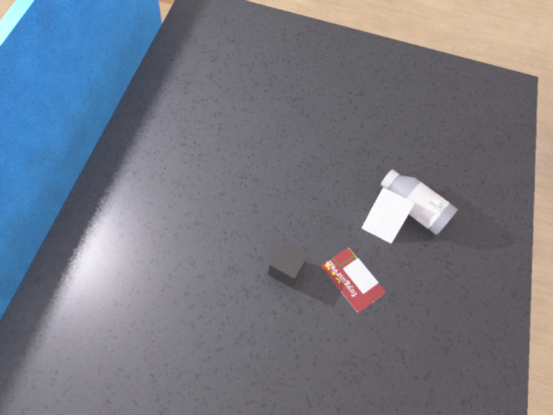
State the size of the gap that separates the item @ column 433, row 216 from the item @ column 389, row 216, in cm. About 1 centimeter.
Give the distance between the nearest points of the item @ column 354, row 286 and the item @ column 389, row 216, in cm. About 4 centimeters.
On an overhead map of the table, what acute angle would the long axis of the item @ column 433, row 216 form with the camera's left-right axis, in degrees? About 41 deg.
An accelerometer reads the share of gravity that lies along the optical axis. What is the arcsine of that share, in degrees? About 62 deg.
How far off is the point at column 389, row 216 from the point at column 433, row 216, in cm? About 6 centimeters.
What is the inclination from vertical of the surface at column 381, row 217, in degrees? About 32 deg.
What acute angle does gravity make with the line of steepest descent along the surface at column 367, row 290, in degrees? About 90 deg.
